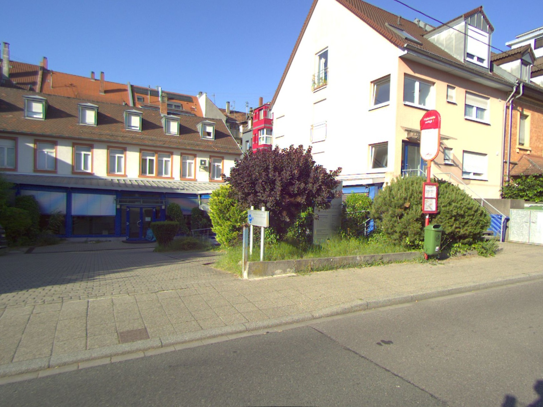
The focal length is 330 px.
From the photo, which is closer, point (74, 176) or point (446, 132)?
point (446, 132)

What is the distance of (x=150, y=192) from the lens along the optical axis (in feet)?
72.7

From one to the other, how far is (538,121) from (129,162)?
27353mm

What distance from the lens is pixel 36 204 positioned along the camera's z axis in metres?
20.3

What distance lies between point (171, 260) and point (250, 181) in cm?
353

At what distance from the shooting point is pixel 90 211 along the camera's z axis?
21.0 m

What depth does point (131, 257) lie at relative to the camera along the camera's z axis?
1120cm

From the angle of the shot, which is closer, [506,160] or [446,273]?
[446,273]

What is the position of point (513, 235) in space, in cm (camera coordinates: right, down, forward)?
(940, 120, 1266)

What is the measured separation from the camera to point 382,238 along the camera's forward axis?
30.9ft

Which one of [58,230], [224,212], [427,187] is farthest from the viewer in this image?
[58,230]

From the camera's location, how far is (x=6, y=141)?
22286mm

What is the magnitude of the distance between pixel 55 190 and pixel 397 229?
20209 millimetres

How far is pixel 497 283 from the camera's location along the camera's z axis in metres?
6.73

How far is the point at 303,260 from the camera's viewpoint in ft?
22.1

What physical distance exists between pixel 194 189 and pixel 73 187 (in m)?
7.09

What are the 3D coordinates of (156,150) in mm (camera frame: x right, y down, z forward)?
(-8983, -3972, 26498)

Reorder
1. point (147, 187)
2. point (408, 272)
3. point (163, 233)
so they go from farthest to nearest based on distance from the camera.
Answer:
point (147, 187), point (163, 233), point (408, 272)

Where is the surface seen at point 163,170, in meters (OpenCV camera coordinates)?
(-8.60, -2.51, 26.89)

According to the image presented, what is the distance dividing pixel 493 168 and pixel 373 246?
1272cm

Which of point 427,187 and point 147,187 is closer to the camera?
point 427,187

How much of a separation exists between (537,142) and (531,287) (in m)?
17.8

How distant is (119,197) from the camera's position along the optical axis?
2141 cm
